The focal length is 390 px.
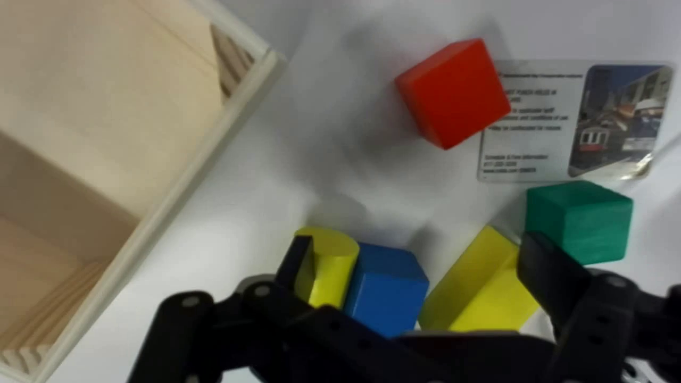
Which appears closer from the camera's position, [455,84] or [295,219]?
[455,84]

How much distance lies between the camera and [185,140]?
0.161 metres

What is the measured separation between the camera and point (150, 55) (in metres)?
0.149

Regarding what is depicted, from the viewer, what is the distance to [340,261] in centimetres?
15.7

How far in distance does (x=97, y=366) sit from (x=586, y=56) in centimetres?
27.1

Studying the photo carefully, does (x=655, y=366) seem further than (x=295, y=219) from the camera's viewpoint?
No

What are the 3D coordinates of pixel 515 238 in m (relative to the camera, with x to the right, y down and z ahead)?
(0.085, 0.022, 0.193)

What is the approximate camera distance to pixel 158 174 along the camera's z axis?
16.4 centimetres

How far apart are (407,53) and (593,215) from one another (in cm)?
10.1

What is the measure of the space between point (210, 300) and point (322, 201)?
8.1 cm

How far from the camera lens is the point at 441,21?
0.515 feet

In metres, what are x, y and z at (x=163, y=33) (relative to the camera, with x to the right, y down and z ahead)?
(-0.068, -0.061, 0.147)

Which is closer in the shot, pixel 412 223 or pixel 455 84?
pixel 455 84

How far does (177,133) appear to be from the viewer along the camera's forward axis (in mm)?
160

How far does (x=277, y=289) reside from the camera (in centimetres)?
11.2

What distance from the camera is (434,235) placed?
7.43 inches

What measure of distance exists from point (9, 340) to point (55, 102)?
0.285 ft
